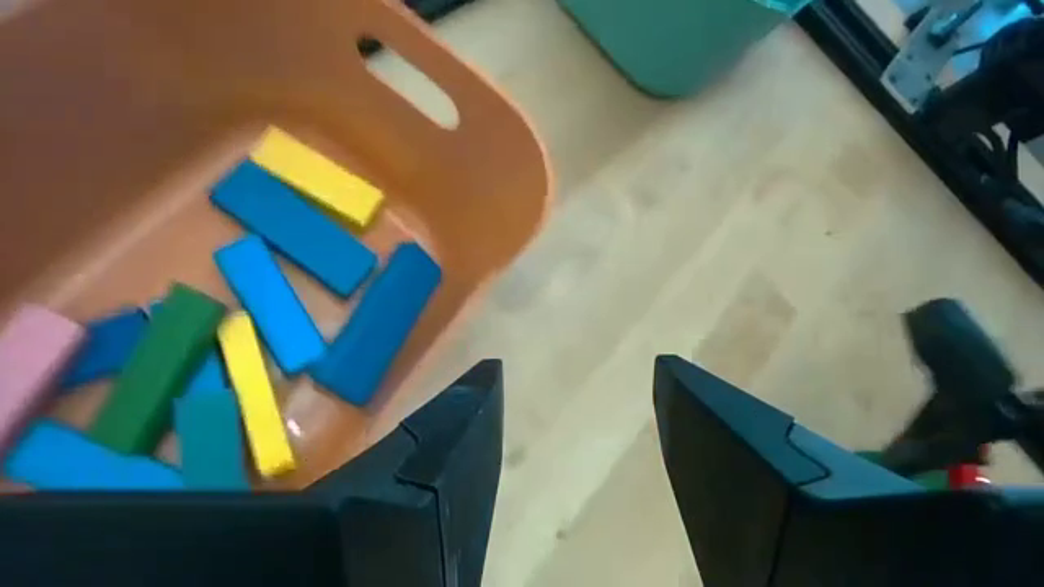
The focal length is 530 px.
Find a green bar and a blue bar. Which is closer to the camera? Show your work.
Green bar: at (132, 423), depth ≈ 22.2 cm
Blue bar: at (248, 266), depth ≈ 26.7 cm
Comparison: 22.2 < 26.7
Closer to the camera: green bar
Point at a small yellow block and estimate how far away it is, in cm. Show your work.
Pixel: (343, 193)
Opposite edges: (259, 143), (375, 213)
Size in the image = √((375 − 259)² + (213 − 143)²) = 135 px
Actual size ≈ 7.3 cm
Depth = focal length × actual size / size in the image = 530 × 7.3 / 135 = 28.7 cm
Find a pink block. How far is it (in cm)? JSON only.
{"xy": [41, 336], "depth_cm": 21.7}
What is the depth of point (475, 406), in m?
0.081
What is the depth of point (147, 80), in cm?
22.8
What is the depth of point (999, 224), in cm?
54.4
